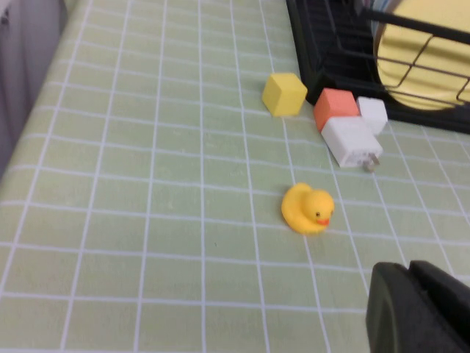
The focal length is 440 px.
Q1. Looking at the rubber duck, how wide is it? In inches, please. Reply in plain English.
A1. It's about 1.9 in across.

